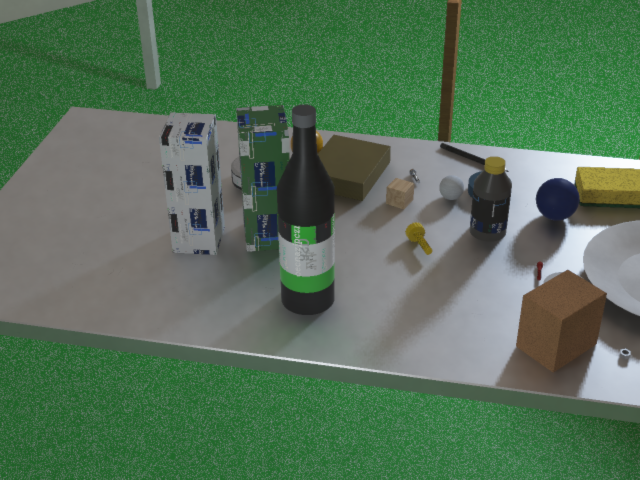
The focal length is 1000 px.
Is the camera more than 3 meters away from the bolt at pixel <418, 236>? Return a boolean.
False
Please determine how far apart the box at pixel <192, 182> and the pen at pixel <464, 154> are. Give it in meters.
0.52
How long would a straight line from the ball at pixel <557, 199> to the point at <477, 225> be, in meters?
0.13
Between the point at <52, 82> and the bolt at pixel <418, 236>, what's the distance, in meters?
2.59
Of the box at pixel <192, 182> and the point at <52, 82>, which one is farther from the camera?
point at <52, 82>
